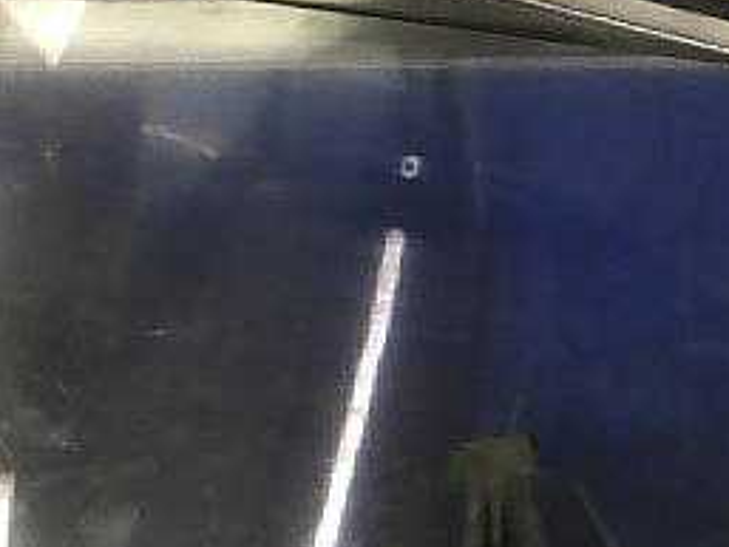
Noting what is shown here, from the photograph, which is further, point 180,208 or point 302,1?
point 302,1

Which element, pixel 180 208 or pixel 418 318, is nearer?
pixel 418 318

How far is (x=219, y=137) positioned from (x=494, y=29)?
168 millimetres

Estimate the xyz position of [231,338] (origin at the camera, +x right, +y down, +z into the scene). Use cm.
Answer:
(-4.8, 2.3, 51.5)

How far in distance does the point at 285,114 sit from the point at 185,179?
6.5cm

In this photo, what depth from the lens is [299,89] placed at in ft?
2.170

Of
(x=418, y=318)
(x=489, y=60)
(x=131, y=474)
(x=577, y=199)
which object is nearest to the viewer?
(x=131, y=474)

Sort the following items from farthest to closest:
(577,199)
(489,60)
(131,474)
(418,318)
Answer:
(489,60) → (577,199) → (418,318) → (131,474)

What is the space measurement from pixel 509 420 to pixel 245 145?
8.19 inches

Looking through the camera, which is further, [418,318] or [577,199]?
[577,199]

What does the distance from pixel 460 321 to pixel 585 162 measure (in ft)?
0.412

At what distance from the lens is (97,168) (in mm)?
610

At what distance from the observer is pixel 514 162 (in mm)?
607

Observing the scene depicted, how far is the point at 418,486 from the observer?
451mm

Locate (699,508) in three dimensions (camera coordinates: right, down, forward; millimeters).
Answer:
(105, 74, 437)

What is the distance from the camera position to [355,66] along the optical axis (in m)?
0.677

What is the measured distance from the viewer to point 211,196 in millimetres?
589

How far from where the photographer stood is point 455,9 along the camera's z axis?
71.3 cm

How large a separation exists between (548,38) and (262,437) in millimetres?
320

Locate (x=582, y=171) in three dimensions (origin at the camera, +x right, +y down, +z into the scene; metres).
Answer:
(0.094, -0.044, 0.600)

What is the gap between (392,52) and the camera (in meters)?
0.687

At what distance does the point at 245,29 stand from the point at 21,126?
5.01 inches

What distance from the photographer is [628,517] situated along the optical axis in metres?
0.436
